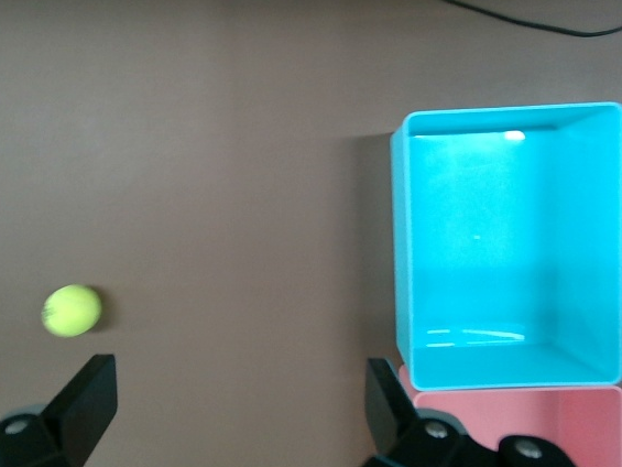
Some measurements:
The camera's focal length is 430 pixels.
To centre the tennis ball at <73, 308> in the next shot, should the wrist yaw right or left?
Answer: left
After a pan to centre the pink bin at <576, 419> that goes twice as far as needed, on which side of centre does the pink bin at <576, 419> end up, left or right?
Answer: left
